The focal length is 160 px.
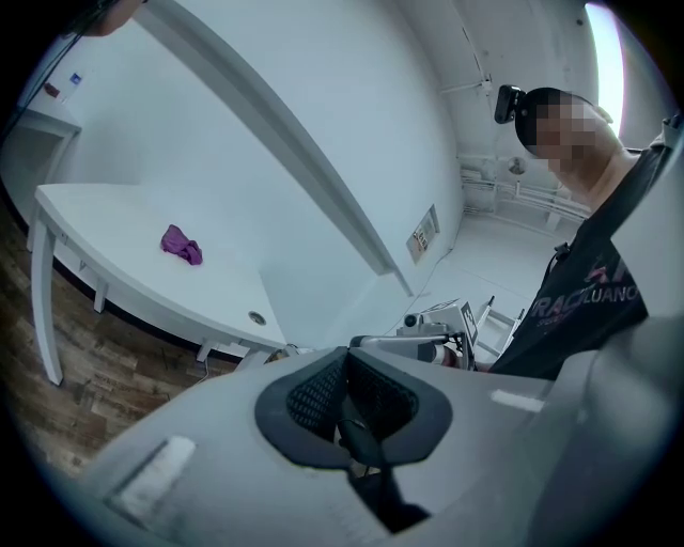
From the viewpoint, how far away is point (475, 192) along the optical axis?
66.43 inches

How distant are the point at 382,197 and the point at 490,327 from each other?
1.74 m

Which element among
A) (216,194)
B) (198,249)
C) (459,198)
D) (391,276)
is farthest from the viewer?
(459,198)

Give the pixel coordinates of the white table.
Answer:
(108, 219)

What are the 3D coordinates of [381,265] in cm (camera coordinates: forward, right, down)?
(150.2, 35.1, -3.7)

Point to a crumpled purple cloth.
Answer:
(180, 245)

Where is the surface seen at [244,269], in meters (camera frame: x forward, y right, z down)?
(0.746, -0.506, 0.002)

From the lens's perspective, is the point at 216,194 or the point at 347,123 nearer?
the point at 216,194

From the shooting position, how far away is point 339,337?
1531 mm

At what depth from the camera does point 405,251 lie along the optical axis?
1.42 metres

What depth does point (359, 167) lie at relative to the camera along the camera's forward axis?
85.2 cm

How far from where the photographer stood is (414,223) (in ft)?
4.44

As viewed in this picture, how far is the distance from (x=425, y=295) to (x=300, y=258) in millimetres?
1608

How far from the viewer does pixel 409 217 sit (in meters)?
1.28

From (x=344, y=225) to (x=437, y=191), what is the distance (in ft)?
3.60

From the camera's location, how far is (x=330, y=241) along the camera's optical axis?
1102mm

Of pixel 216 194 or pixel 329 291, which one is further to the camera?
pixel 329 291

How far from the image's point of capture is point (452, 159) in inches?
55.11

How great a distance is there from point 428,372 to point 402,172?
1313 mm
